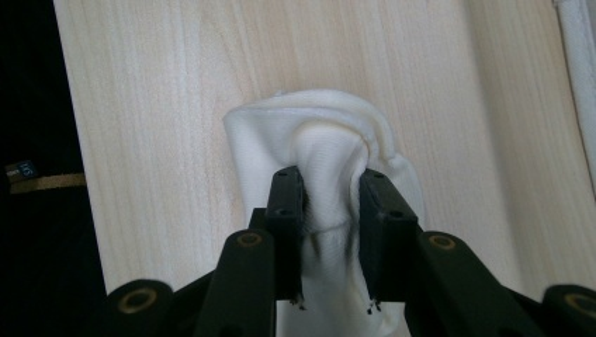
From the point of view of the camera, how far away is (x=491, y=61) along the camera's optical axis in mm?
138

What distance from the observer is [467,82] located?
0.452 feet

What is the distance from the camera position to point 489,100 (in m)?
0.137

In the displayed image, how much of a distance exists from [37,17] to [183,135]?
0.209 meters

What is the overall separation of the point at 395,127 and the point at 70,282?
10.42 inches

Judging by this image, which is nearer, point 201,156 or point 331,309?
point 331,309

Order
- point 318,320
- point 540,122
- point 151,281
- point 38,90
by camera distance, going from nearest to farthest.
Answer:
point 151,281 → point 318,320 → point 540,122 → point 38,90

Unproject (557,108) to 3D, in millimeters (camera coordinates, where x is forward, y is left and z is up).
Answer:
(136, -116, 27)

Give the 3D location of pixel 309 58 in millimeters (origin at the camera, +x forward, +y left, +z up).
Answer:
(140, -6, 51)

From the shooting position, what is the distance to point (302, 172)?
9.7cm

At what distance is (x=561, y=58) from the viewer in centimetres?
13.6

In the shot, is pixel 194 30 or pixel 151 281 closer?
pixel 151 281

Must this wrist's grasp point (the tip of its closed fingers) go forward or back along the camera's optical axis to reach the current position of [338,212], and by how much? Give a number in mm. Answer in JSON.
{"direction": "back", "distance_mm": 20}

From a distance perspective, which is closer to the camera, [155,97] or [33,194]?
[155,97]

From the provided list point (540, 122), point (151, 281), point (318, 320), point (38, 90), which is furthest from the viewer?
point (38, 90)

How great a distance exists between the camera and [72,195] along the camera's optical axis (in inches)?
9.89

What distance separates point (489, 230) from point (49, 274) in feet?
0.982

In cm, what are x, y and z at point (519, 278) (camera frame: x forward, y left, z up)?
(13.5, -9.9, -4.9)

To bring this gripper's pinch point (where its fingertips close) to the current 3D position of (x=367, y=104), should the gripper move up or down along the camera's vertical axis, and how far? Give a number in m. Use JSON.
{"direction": "up", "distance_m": 0.027}

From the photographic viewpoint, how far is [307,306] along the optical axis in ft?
0.299

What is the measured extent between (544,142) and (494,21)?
2.33 inches

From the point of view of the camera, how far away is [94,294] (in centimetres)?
23.7

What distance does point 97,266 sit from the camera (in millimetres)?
242

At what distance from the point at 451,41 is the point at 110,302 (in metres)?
0.157

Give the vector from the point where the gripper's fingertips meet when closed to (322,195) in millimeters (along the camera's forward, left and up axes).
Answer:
(-19, 1, -2)

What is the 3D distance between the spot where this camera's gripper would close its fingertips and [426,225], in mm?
57

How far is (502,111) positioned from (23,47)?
32.7 cm
